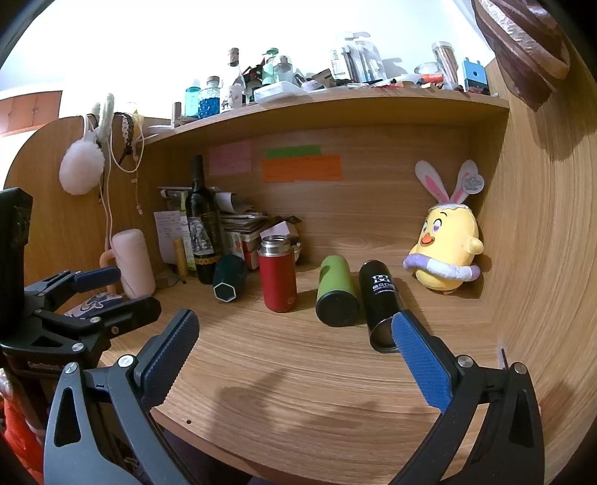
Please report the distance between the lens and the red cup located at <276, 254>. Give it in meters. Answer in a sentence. The red cup located at <276, 254> has a depth from the camera of 0.368 m.
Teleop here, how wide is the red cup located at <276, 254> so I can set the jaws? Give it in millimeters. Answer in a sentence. The width across the red cup located at <276, 254> works out to 57 mm.
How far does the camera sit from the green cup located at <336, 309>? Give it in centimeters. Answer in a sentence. The distance between the lens and the green cup located at <336, 309> is 33.7 cm.
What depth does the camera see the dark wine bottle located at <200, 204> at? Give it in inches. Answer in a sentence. Looking through the camera, the dark wine bottle located at <200, 204> is about 18.3 in away.
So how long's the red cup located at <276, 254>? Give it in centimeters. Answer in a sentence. The object referred to as the red cup located at <276, 254> is roughly 13.4 cm long.
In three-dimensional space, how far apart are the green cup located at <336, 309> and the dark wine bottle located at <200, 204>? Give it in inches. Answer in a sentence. The estimated distance from the dark wine bottle located at <200, 204> to the green cup located at <336, 309> is 13.8 in.
